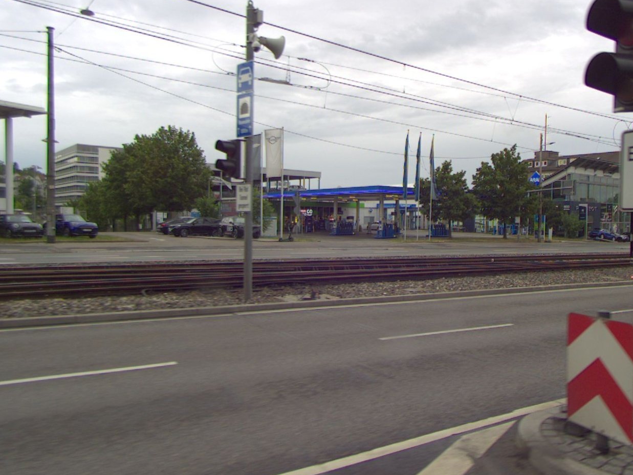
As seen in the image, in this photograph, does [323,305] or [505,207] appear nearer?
[323,305]

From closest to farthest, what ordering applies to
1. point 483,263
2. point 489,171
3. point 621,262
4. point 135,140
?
1. point 621,262
2. point 483,263
3. point 489,171
4. point 135,140

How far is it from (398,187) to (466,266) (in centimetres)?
3495

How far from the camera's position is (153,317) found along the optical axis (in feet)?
29.5

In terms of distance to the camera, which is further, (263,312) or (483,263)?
(483,263)

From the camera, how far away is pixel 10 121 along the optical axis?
129 ft

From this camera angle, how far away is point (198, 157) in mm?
60320

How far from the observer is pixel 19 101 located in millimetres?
38454

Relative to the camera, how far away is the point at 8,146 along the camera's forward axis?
39.3 meters

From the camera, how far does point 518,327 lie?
8.39m

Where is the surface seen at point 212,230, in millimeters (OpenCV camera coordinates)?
(-8711, -611, 43303)

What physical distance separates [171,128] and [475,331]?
55.3 metres

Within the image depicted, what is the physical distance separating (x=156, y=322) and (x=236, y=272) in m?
5.64

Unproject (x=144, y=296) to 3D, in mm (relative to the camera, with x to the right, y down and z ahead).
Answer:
(-3386, 1121, 10296)

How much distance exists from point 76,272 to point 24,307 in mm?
4185

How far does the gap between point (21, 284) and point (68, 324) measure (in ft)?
12.7

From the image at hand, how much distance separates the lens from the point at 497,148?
184 ft

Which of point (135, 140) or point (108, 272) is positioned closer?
point (108, 272)

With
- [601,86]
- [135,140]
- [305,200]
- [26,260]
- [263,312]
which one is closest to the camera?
[601,86]

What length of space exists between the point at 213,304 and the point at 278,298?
185 centimetres

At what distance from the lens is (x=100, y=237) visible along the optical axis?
30.9 metres

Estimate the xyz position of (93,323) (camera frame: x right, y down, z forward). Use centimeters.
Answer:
(-345, 129, 816)

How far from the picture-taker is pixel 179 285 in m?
11.7
